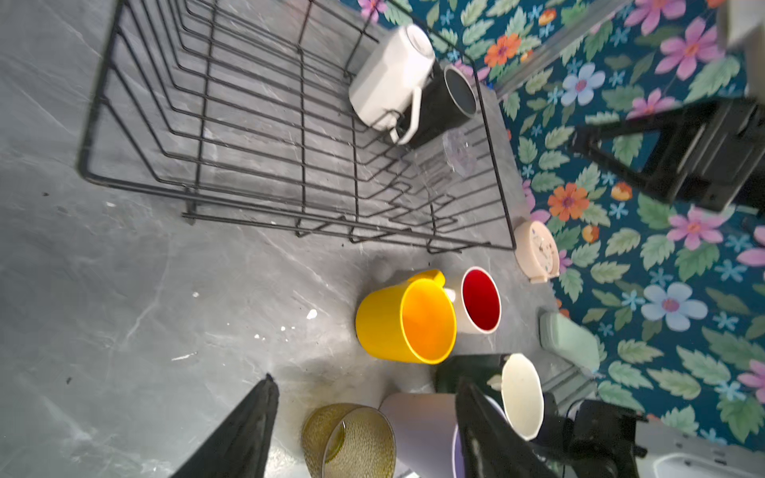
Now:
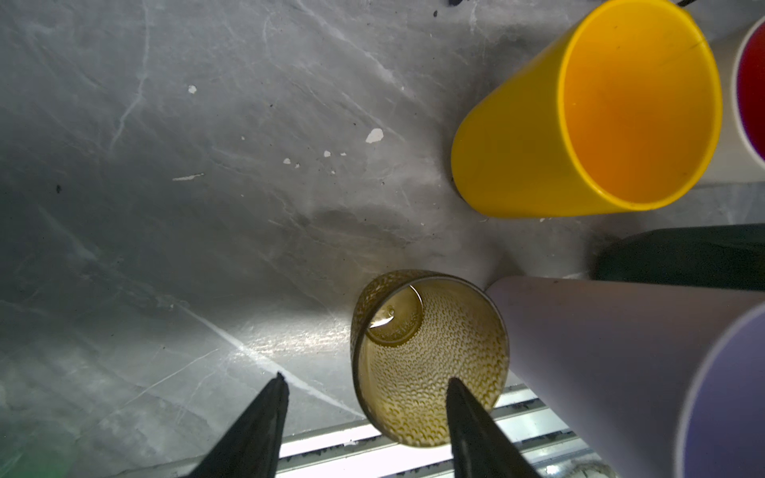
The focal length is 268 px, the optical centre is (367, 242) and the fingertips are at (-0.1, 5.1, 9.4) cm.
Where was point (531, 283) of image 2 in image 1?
[403, 398]
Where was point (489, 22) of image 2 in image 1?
[369, 248]
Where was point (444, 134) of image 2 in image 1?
[350, 310]
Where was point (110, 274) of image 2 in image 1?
[101, 450]
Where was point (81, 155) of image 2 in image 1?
[97, 350]
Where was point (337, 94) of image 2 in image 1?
[290, 291]
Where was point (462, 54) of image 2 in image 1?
[357, 265]
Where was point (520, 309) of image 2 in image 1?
[399, 414]
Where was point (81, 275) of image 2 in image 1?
[71, 458]
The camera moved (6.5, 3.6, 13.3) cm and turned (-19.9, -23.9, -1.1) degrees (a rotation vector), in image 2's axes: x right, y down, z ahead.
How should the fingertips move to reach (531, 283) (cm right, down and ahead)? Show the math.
In image 1: (403, 398)
Lens distortion: small, but non-square pixels can throw off triangulation
Depth ≈ 17.4 cm
Right of the camera ≈ 10.8 cm
Down from the camera ≈ 2.5 cm
Offset = (right, down, depth) - fingertips = (10.8, 2.5, 17.4) - (-0.1, 5.1, 9.4) = (10.9, -2.6, 8.0) cm
Would the fingertips close on that exact spot? no
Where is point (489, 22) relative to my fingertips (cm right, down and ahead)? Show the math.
In image 1: (369, 248)
Lens distortion: small, but non-square pixels can throw off triangulation
Depth ≈ 19.9 cm
Right of the camera ≈ 9.2 cm
Down from the camera ≈ -15.4 cm
Offset = (right, down, depth) - fingertips = (9.2, -15.4, 19.9) - (-0.1, 5.1, 9.4) = (9.3, -20.5, 10.5) cm
Would the fingertips close on that exact spot? no
